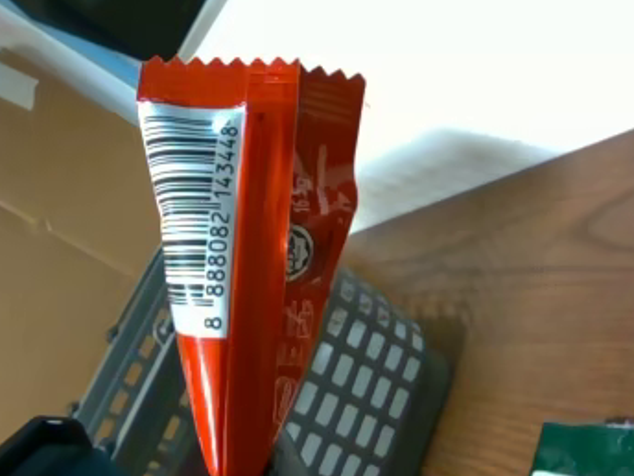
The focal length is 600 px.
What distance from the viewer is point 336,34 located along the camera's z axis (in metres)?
0.63

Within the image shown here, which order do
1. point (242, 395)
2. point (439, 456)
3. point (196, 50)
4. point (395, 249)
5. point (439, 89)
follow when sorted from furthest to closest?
point (395, 249), point (196, 50), point (439, 89), point (439, 456), point (242, 395)

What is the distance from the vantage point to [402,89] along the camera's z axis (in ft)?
2.17

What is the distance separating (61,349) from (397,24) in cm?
60.6

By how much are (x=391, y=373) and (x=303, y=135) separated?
0.48m

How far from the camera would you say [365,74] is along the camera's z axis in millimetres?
667

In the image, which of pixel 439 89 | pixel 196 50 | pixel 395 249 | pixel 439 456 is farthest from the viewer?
pixel 395 249

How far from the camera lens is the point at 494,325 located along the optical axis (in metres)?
0.58

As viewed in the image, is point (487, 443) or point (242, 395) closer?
point (242, 395)

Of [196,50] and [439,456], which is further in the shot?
[196,50]

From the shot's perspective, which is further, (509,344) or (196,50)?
(196,50)

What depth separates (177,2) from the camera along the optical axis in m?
0.75

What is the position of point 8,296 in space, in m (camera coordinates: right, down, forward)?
(-0.434, 0.081, 0.786)

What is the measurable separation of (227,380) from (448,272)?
64.1cm

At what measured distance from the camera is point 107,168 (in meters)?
0.89

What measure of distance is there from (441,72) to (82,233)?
546mm

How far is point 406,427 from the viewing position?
0.55m

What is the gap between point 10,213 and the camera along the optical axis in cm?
80.7

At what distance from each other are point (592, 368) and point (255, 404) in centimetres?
45.3

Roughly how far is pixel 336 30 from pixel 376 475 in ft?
1.42

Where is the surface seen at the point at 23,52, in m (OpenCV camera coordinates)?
(-0.439, -0.278, 0.850)

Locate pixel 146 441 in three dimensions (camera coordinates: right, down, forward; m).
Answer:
(-0.123, 0.148, 0.414)

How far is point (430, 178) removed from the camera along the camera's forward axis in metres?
0.78
